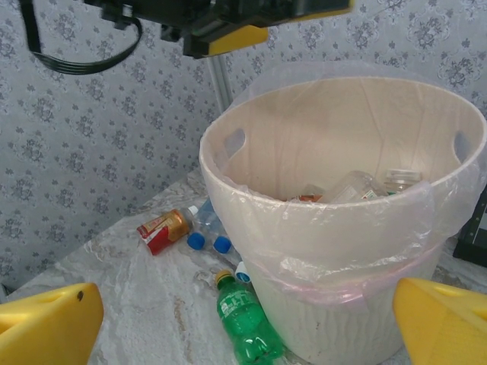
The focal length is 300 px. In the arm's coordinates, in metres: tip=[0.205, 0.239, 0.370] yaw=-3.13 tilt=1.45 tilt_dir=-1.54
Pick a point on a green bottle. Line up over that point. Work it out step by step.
Green bottle: pixel (257, 345)
Going straight down, the gripper lands: below the picture
Gap right in the picture: about -0.045 m
Gap up in the picture: about 0.146 m
Picture right, in the arm's axes = (cos(yaw), sin(yaw)) = (cos(-3.13), sin(-3.13)) = (-1.000, -0.012)
Picture up, in the arm's axes = (-sin(yaw), cos(yaw)) = (0.012, -1.000)
Move = gap right * picture right + gap up * picture up = -0.045 * (-1.000, -0.012) + 0.146 * (0.012, -1.000) = (0.047, -0.145) m
New position = tip + move = (0.205, 0.239) + (0.047, -0.145) = (0.252, 0.094) m
Distance to move = sqrt(0.047^2 + (-0.145)^2) = 0.152 m
Already lined up (within 0.02 m)? 0.152 >= 0.02, so no
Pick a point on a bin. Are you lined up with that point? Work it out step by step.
Bin: pixel (325, 264)
Going straight down, the gripper lands: below the picture
Gap right in the picture: about 0.039 m
Gap up in the picture: about 0.093 m
Picture right, in the arm's axes = (cos(yaw), sin(yaw)) = (cos(-3.13), sin(-3.13)) = (-1.000, -0.012)
Picture up, in the arm's axes = (-sin(yaw), cos(yaw)) = (0.012, -1.000)
Move = gap right * picture right + gap up * picture up = 0.039 * (-1.000, -0.012) + 0.093 * (0.012, -1.000) = (-0.038, -0.093) m
New position = tip + move = (0.205, 0.239) + (-0.038, -0.093) = (0.167, 0.146) m
Distance to move = sqrt((-0.038)^2 + (-0.093)^2) = 0.100 m
Lined up (within 0.02 m)? 0.100 >= 0.02, so no
